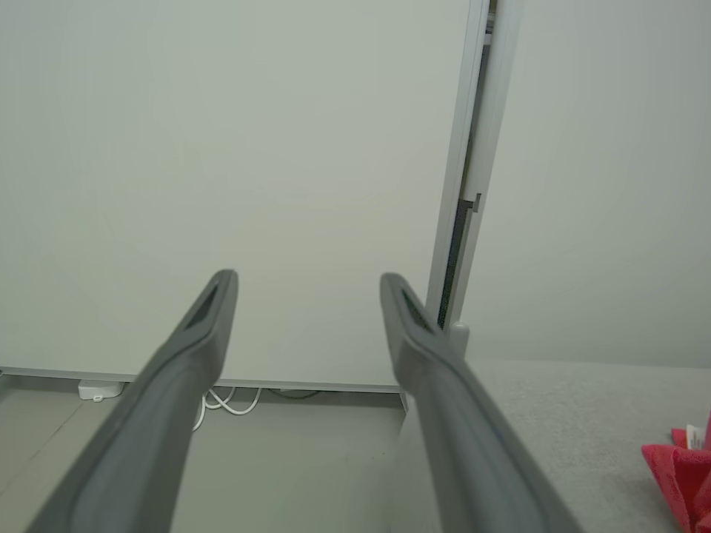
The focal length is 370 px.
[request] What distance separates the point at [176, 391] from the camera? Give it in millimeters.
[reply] The z-distance from the camera to the point at [176, 391] is 66mm.
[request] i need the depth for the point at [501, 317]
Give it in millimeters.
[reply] The distance from the camera to the point at [501, 317] is 769mm.
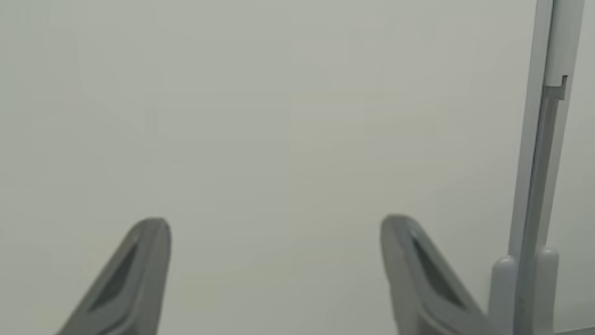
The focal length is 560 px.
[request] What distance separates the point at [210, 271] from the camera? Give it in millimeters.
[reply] The z-distance from the camera to the point at [210, 271] is 677mm.
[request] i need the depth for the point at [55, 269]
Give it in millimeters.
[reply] The distance from the camera to the point at [55, 269] is 613mm.
